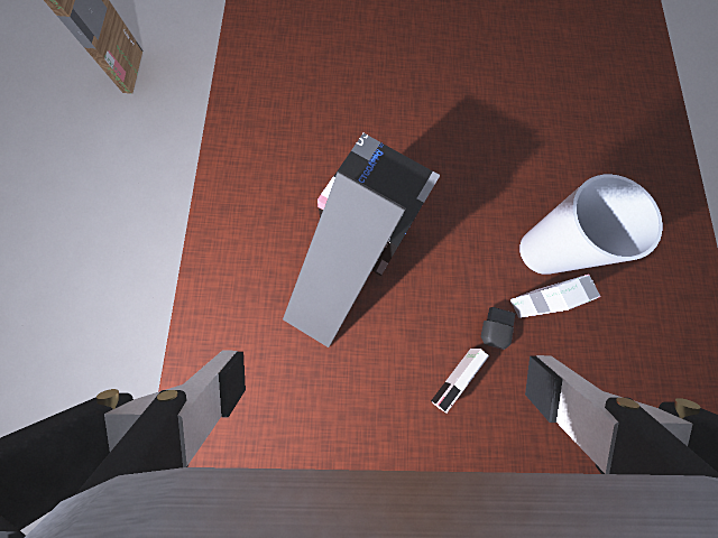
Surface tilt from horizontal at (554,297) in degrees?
around 89 degrees
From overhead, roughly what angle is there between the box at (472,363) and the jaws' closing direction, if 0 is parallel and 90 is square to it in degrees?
around 50 degrees
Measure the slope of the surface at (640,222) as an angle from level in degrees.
around 83 degrees
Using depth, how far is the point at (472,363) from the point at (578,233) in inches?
around 5.4in
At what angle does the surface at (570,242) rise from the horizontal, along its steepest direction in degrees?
around 83 degrees
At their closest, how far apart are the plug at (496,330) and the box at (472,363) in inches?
around 0.4in
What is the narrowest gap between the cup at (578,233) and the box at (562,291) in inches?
around 0.4in
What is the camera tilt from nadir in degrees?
around 14 degrees
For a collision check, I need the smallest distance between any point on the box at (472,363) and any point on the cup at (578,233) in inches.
around 4.2in
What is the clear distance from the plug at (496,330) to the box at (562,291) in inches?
around 0.4in
